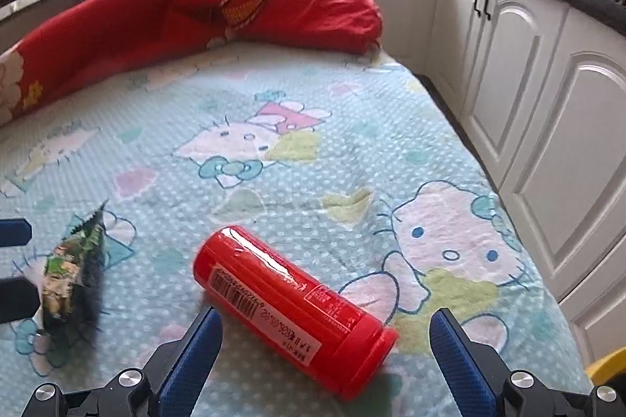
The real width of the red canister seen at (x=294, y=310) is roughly 3.3 centimeters.
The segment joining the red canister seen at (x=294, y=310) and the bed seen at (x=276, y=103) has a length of 20.4 centimeters.
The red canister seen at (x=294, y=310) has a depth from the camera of 12.0 centimeters.
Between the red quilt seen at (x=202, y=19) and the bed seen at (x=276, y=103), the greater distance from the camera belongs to the red quilt.
